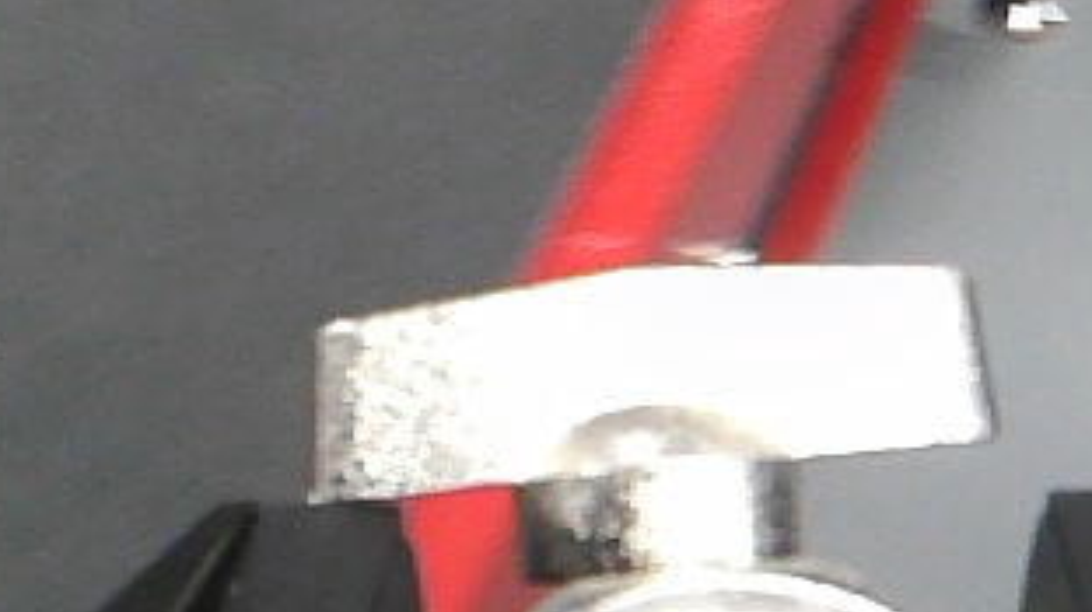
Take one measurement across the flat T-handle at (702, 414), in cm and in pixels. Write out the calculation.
Physical span ≈ 5.1 cm
Edges: (316, 444), (989, 392)
Span in pixels = √((989 − 316)² + (444 − 392)²) = 675 px
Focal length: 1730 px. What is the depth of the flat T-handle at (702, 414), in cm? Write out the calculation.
Depth = focal length × physical span ÷ span in pixels = 1730 × 5.1 ÷ 675 = 13.1 cm
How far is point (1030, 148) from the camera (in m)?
1.75
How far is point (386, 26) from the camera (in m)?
0.57
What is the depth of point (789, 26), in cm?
60.3
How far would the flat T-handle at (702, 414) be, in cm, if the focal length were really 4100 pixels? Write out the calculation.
Depth = focal length × physical span ÷ span in pixels = 4100 × 5.1 ÷ 675 = 31.0 cm
